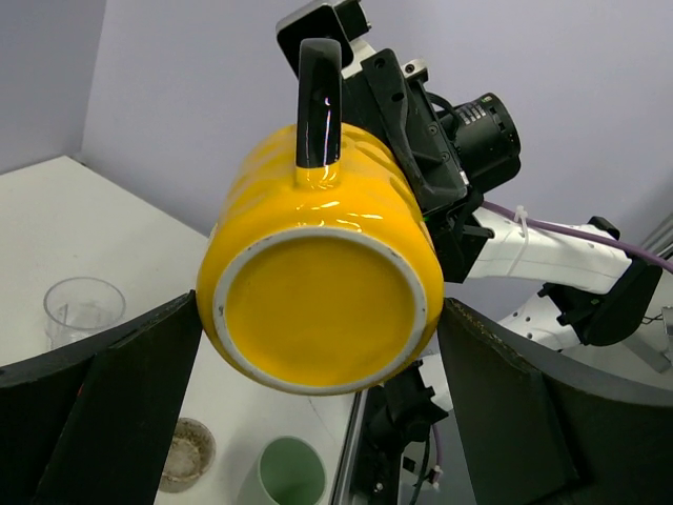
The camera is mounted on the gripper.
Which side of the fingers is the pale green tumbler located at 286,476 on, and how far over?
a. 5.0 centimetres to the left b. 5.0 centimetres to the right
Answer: a
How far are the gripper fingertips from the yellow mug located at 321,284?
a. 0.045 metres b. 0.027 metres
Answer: b
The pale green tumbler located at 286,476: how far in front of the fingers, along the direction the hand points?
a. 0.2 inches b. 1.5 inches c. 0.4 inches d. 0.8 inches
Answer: d
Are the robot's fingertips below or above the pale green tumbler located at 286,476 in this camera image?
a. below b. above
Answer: b
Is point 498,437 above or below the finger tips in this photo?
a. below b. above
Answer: a
